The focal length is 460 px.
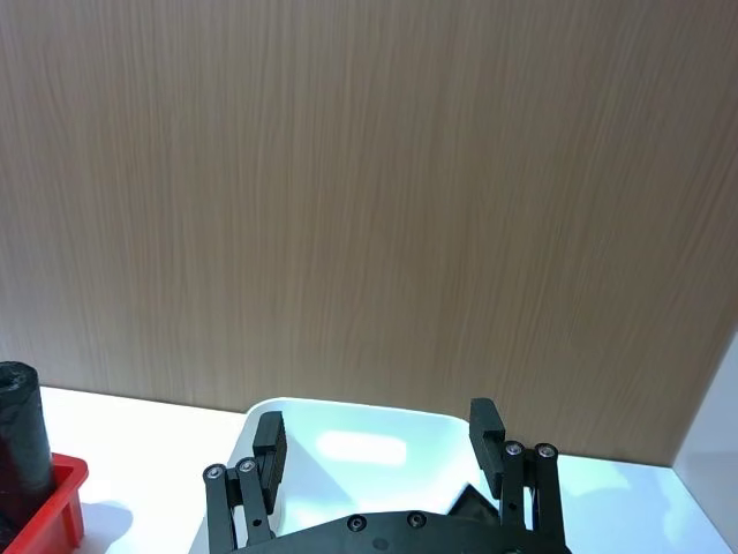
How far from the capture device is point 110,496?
41.6 cm

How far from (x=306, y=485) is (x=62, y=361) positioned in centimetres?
33.6

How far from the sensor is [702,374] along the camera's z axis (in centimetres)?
46.3

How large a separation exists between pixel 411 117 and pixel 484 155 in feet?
0.240

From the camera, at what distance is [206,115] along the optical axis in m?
0.409

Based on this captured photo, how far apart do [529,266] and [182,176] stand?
34.4 centimetres

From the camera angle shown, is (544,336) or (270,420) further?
(544,336)

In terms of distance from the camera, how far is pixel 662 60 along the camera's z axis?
14.17 inches

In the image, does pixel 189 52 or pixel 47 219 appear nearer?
pixel 189 52

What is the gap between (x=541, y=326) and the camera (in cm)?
45.9

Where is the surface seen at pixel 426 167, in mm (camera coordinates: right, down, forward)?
(53, -99, 410)

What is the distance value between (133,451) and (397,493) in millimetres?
277

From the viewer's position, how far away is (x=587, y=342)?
0.461 meters

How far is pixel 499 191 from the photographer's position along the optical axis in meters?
0.412

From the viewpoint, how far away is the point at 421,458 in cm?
39.4

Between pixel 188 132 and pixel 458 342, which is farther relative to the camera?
pixel 458 342

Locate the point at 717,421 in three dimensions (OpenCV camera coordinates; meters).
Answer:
(0.353, 0.145, 0.453)
